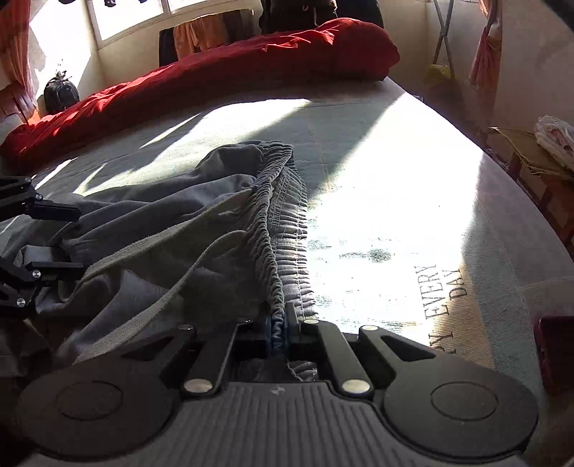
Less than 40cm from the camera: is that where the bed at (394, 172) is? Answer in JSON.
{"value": true}
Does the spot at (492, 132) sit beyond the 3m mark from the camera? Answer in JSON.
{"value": false}
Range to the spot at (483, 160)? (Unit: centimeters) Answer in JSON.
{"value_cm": 31}
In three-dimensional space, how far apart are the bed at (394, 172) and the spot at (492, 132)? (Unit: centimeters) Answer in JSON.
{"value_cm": 156}
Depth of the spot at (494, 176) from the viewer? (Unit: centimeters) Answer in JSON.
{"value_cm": 28}
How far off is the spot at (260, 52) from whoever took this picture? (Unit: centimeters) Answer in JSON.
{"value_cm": 61}
